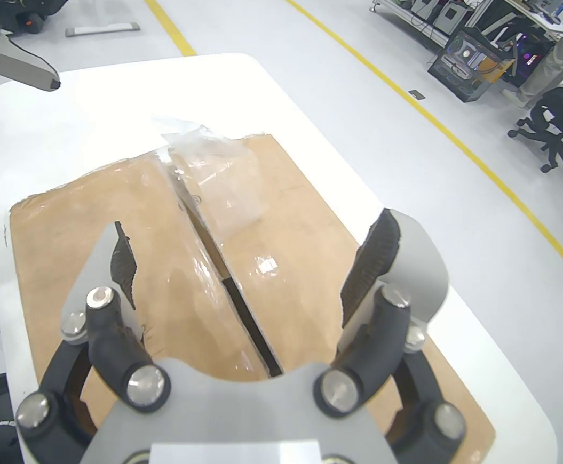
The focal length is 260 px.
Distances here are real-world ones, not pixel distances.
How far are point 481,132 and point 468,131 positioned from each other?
0.532 ft

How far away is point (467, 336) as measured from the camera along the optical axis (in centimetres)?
41.9

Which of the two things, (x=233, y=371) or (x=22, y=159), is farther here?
(x=22, y=159)

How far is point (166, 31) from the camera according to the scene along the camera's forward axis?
63.76 inches

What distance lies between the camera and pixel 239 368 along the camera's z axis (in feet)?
0.522

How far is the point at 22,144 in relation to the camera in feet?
1.147

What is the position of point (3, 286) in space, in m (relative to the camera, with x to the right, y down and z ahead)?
(-0.338, 0.069, 0.263)

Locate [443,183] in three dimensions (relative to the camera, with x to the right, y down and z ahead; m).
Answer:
(0.974, -0.289, 1.621)

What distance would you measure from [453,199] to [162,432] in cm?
185.0

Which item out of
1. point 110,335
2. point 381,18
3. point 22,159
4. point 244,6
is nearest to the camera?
point 110,335

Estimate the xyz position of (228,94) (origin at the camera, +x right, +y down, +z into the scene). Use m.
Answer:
(-0.121, -0.306, 0.542)

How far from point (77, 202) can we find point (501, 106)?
3445mm

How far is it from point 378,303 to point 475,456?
0.195 m

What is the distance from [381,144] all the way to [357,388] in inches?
69.92

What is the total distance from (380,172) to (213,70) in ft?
3.880

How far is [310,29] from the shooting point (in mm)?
2185

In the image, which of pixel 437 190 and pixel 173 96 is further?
pixel 437 190

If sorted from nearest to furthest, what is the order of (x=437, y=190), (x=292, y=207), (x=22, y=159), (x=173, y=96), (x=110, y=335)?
(x=110, y=335) < (x=292, y=207) < (x=22, y=159) < (x=173, y=96) < (x=437, y=190)

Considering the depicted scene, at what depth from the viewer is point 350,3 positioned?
2.814m

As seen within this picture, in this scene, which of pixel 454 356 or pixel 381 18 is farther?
pixel 381 18

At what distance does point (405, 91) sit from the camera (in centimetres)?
206.3

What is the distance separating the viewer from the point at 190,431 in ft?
0.167

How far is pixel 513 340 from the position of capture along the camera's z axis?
48.55 inches
